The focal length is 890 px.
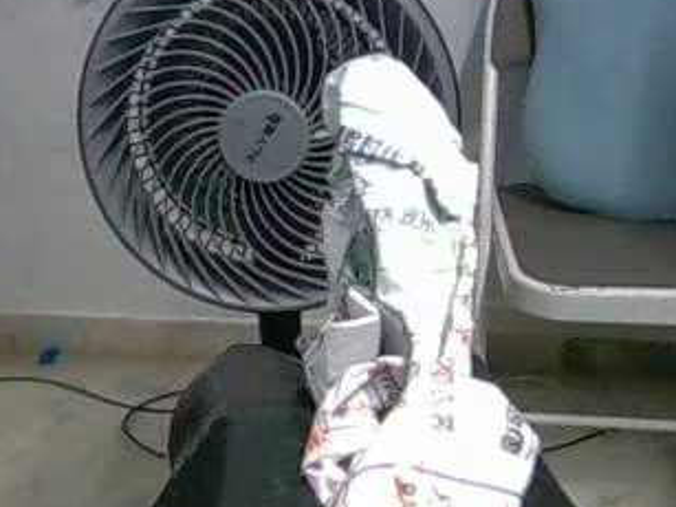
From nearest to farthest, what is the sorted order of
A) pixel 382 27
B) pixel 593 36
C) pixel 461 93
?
pixel 382 27 → pixel 593 36 → pixel 461 93

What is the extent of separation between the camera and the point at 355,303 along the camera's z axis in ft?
0.232

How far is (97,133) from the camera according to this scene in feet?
1.948

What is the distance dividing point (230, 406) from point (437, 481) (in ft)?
0.056

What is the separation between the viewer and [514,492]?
0.064 m

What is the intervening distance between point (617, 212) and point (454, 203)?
1.115 m

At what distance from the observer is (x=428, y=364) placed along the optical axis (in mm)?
66

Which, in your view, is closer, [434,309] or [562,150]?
[434,309]

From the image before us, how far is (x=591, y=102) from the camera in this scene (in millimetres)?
1123

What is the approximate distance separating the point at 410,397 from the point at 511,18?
3.809ft

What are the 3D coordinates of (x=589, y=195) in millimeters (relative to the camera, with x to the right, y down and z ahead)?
(310, -70, 1145)

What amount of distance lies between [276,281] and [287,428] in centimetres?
56.3

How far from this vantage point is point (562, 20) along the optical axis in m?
1.127

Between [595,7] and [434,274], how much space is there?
3.666ft

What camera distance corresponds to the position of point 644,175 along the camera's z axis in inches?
44.02

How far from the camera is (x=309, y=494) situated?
0.063 m

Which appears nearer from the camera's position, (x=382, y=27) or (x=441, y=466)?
(x=441, y=466)

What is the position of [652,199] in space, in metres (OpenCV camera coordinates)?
(0.380, -0.063, 1.124)

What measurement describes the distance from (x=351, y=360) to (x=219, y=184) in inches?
21.97

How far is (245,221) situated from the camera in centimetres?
62.5

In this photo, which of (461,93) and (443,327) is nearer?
(443,327)

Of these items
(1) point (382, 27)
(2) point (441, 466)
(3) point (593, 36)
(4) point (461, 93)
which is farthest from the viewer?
(4) point (461, 93)

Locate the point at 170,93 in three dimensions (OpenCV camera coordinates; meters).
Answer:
(-0.112, -0.105, 0.596)
